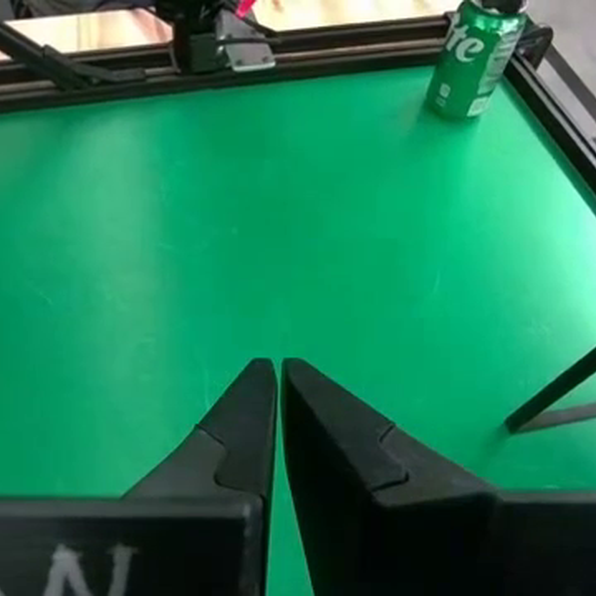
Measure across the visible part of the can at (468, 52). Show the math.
Real size ≈ 6.4 cm
Opposite edges: (446, 43), (506, 67)
Size in the image = √((506 − 446)² + (67 − 43)²) = 65 px
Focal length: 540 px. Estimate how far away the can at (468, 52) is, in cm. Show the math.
Distance from the camera = focal length × real size / size in the image = 540 × 6.4 / 65 = 53.2 cm
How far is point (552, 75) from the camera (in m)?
1.971
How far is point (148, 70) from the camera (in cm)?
62.4
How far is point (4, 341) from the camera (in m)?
0.437
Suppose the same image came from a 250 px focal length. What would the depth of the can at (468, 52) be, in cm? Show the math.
Distance from the camera = focal length × real size / size in the image = 250 × 6.4 / 65 = 24.6 cm
